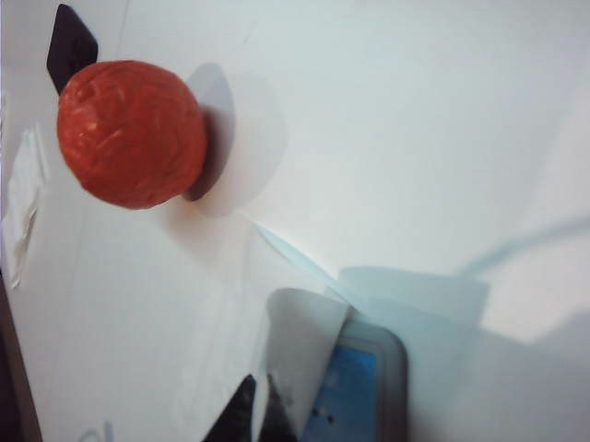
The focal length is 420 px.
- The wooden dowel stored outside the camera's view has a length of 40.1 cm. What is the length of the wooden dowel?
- The wooden dowel is stated to be 40.1 cm long.
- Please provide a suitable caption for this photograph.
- A wrinkled red ball casting shadows on a white surface.
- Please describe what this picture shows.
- The picture shows a wrinkled red ball-like object on a white surface, with a grey-framed object with a blue face partly visible at the bottom and a small dark object near the upper left.
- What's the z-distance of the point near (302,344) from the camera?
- Approximately 163mm
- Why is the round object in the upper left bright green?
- The round object is not green; it is red.
